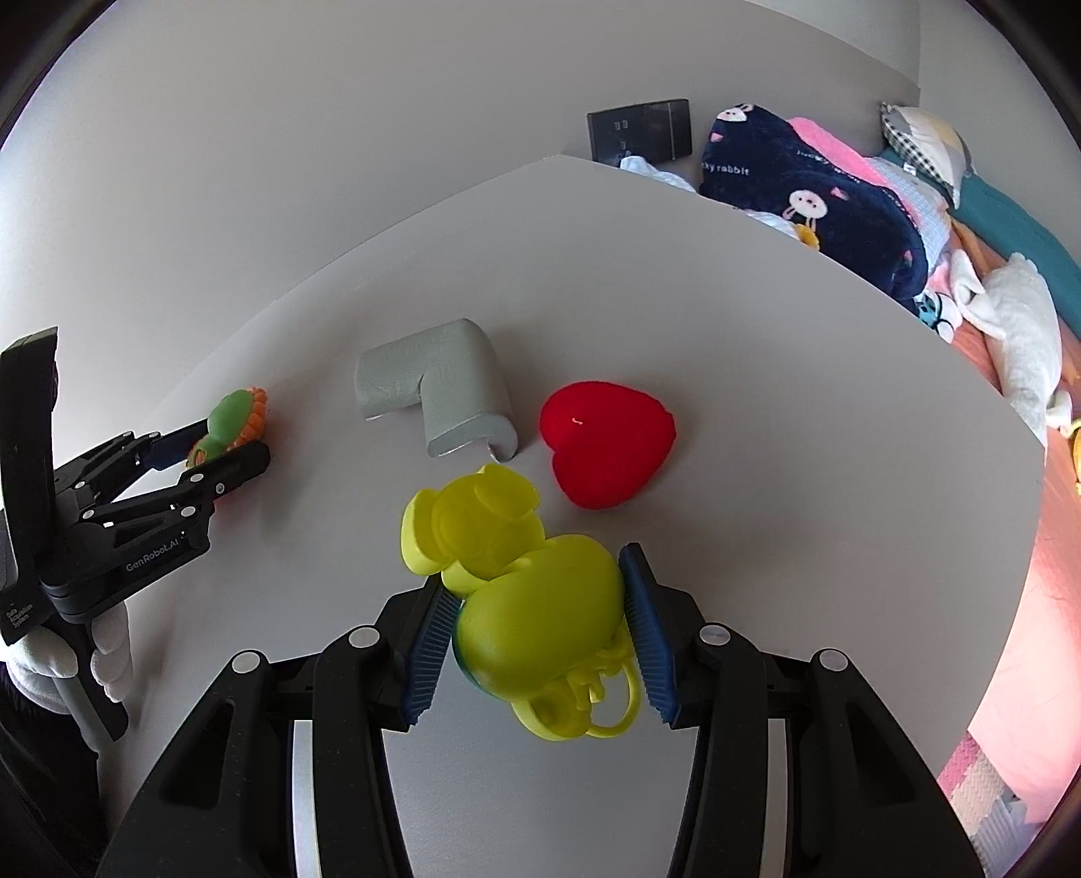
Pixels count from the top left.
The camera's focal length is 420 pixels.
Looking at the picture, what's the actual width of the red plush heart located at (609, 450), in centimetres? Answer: 4.5 cm.
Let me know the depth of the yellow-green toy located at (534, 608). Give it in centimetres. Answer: 9.1 cm.
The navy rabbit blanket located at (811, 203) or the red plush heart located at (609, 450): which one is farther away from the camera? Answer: The navy rabbit blanket.
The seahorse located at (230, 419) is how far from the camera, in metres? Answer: 0.172 m.
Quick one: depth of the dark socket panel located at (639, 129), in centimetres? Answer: 36.5 cm.
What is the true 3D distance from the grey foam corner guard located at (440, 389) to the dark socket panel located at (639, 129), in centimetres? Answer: 44.3 cm.
